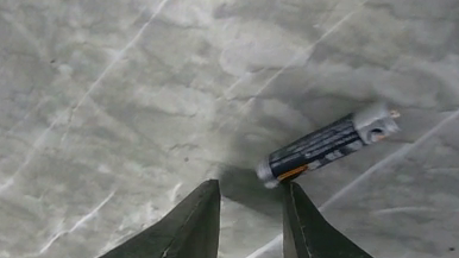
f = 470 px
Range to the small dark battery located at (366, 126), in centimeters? around 12.6 cm
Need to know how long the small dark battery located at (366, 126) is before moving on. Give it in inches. around 1.8 in
